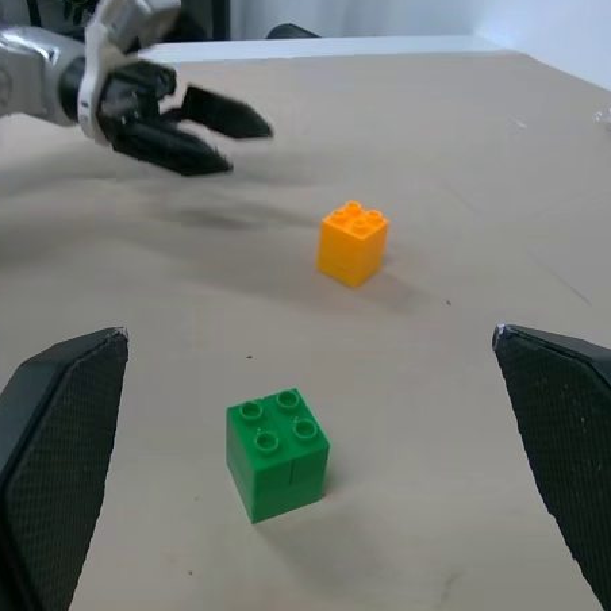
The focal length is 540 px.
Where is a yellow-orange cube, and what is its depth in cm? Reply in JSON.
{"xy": [353, 238], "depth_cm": 31.9}
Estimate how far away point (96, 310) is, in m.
0.308
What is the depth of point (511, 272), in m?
0.359
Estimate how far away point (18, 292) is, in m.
0.318
